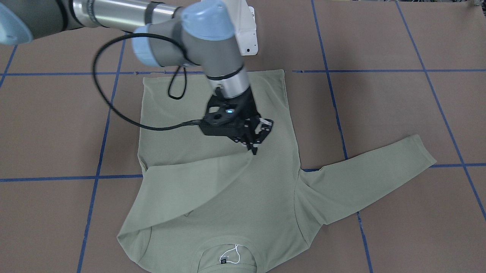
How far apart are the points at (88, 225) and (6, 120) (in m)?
0.48
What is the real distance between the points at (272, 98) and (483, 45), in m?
0.98
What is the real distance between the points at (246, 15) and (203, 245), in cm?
83.1
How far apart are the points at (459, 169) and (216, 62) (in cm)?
91.8
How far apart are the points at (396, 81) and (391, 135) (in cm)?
24.7
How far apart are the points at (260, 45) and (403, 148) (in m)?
0.65
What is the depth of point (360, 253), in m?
0.75
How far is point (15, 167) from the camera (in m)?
0.81
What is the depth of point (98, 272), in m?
0.70
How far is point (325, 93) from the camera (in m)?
0.98
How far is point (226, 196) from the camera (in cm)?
80.3
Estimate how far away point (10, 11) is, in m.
0.52
